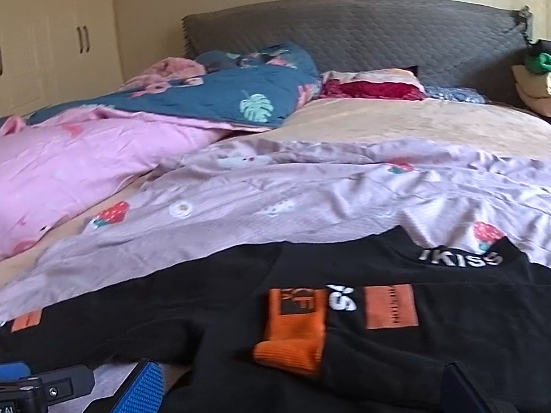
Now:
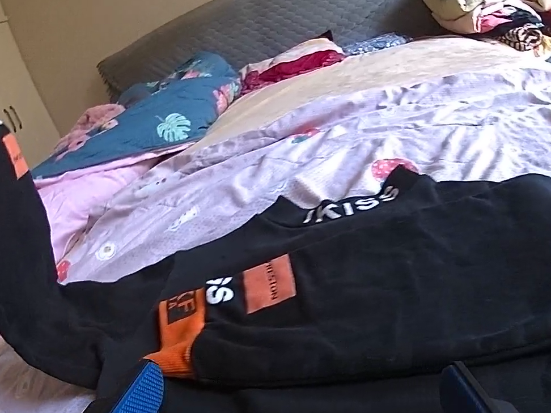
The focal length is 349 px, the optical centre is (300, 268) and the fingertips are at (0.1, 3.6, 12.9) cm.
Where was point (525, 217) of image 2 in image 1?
out of view
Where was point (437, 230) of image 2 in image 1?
[535, 306]
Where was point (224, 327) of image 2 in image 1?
[348, 336]
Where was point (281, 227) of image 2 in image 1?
[397, 255]
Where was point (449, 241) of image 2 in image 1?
[543, 319]
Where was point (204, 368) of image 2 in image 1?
[332, 372]
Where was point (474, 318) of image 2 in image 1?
out of view
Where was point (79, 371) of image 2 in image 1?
[164, 335]
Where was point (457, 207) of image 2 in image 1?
[550, 292]
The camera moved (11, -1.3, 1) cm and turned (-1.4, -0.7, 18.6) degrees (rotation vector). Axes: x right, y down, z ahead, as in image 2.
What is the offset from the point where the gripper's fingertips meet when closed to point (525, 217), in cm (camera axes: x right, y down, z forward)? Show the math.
In image 1: out of view, so can't triangulate
Depth ≈ 21.9 cm
Right of the camera ≈ 16.7 cm
Down from the camera ≈ -3.8 cm
Offset = (right, down, depth) − fingertips = (16.7, -3.8, 21.9) − (0.1, 3.6, 12.9) = (16.6, -7.4, 9.0) cm
Would the fingertips close on that exact spot? no
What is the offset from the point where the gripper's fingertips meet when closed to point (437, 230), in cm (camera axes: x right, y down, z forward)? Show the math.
In image 1: (535, 306)
Lens distortion: too large to triangulate
Depth ≈ 24.9 cm
Right of the camera ≈ 10.3 cm
Down from the camera ≈ -2.9 cm
Offset = (right, down, depth) − fingertips = (10.3, -2.9, 24.9) − (0.1, 3.6, 12.9) = (10.2, -6.5, 12.0) cm
Would the fingertips close on that exact spot? no
